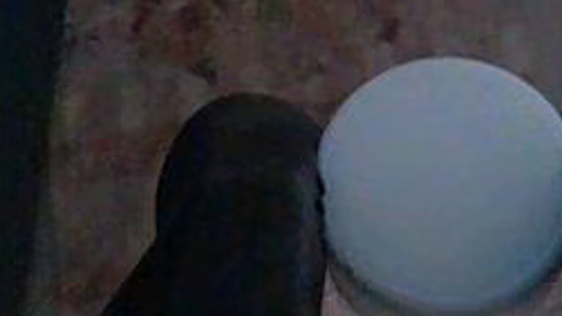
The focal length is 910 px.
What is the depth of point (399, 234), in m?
0.086
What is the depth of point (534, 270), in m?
0.085
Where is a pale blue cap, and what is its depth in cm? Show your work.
Pixel: (446, 182)
Endpoints: (447, 59), (447, 312)
Span in pixels = 312 - 59 = 253 px
Physical span ≈ 2.6 cm
Distance = focal length · physical span / span in pixels = 910 · 2.6 / 253 = 9.4 cm
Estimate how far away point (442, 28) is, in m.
0.653
